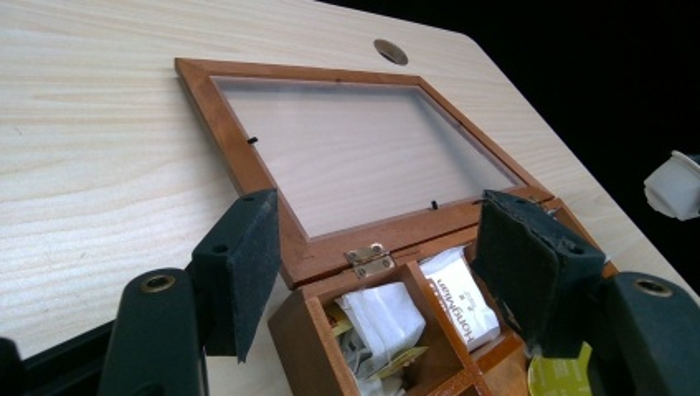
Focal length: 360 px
point (160, 131) depth - 23 cm
point (545, 335) depth - 7 cm
point (436, 103) depth - 38 cm
